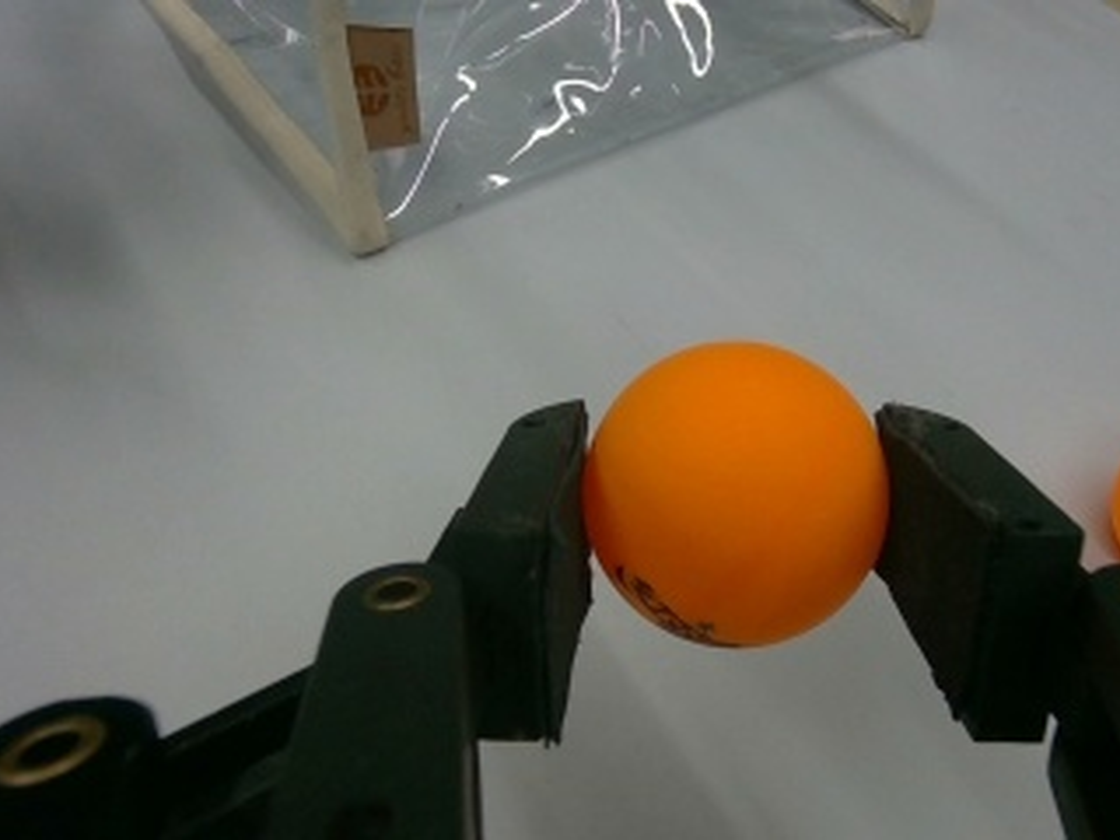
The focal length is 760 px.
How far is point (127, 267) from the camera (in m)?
0.211
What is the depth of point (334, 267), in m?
0.217
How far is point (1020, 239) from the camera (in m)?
0.249
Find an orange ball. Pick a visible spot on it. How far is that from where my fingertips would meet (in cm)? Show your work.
Where the fingertips would meet: at (731, 463), depth: about 11.2 cm
Orange ball: at (736, 477), depth: about 7.3 cm
Ahead = object depth - fingertip depth = 7.3 - 11.2 = -3.9 cm
Right of the fingertips: about -0.3 cm
Down from the fingertips: about -0.1 cm
Distance = sqrt(ahead^2 + right^2 + down^2) = sqrt((-3.9)^2 + (-0.3)^2 + (-0.1)^2) = 3.9 cm
